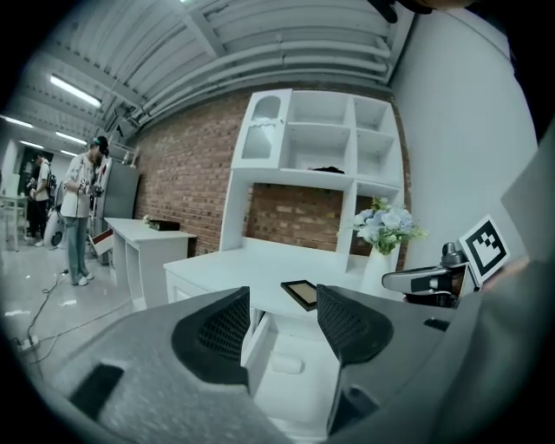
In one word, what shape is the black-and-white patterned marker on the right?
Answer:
Square
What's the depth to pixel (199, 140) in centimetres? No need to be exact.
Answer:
117
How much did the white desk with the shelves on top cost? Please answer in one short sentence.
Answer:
I can't tell its price from a photo.
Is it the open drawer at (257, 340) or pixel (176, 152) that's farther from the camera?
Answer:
pixel (176, 152)
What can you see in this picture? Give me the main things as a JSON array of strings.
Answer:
["white desk with shelves", "open drawer", "vase of blue and white flowers", "dark flat rectangular object with a tan center", "brick wall", "black-and-white marker", "gripper fingers", "people", "ceiling lights", "ceiling pipes"]
